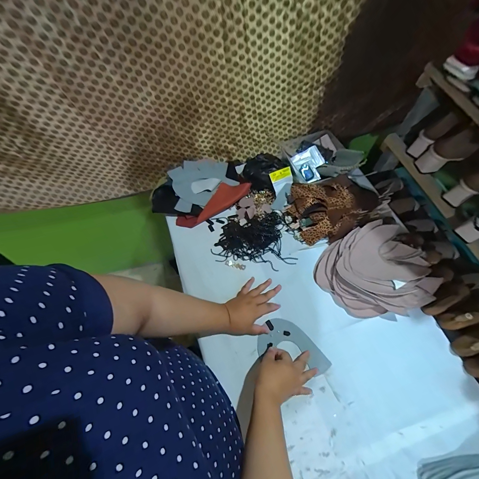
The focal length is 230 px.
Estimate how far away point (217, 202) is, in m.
0.716
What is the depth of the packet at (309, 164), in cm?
76.9
